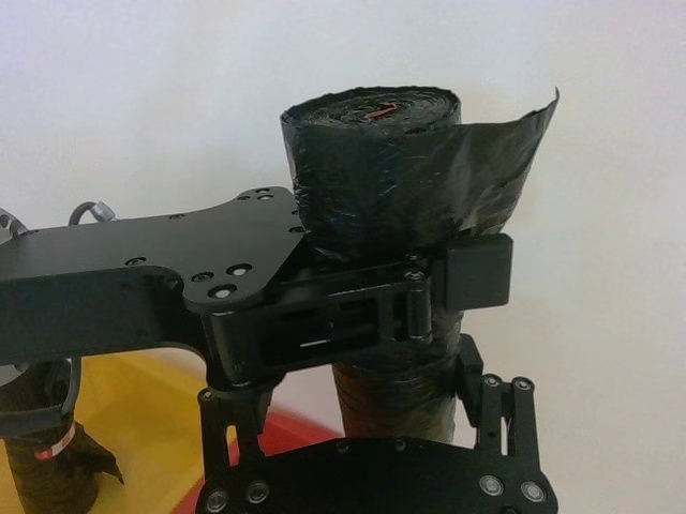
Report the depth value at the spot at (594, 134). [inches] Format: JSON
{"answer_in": 7.8}
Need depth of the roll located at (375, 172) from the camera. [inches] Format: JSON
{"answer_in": 3.5}
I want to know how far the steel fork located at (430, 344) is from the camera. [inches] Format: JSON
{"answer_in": null}
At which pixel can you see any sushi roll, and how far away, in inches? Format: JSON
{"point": null, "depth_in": null}
